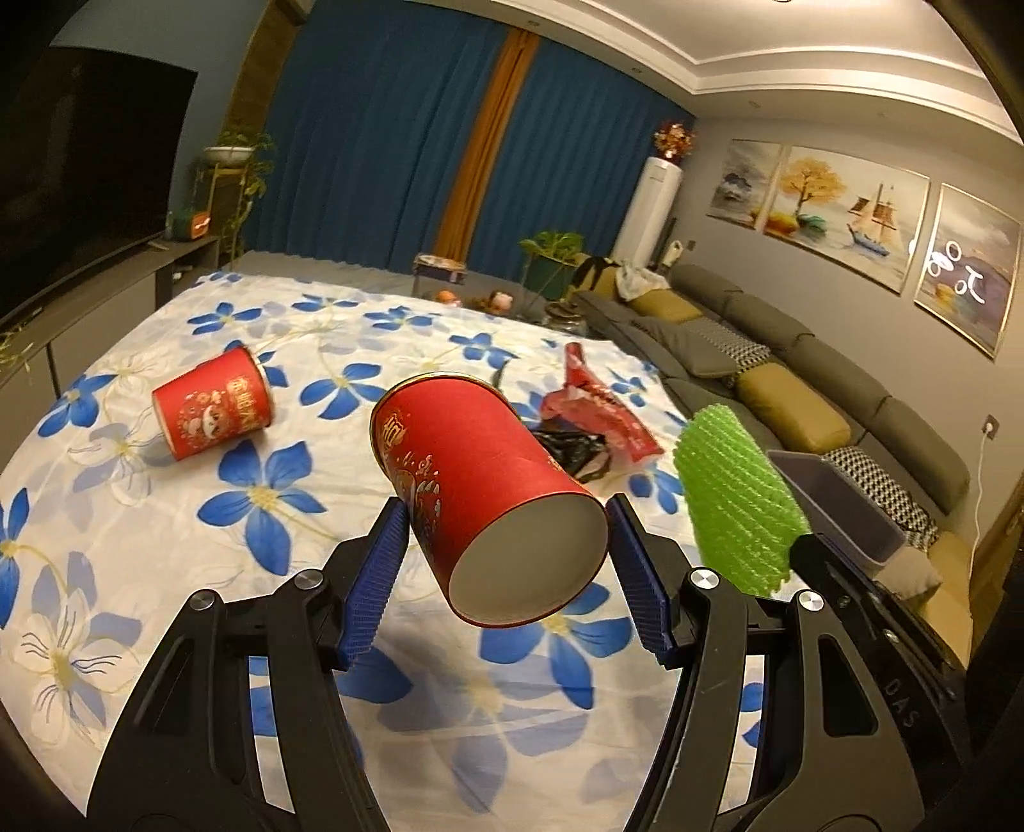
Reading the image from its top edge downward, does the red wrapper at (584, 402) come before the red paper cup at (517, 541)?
yes

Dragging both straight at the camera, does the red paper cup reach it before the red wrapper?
yes

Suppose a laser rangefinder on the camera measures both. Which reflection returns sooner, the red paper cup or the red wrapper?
the red paper cup

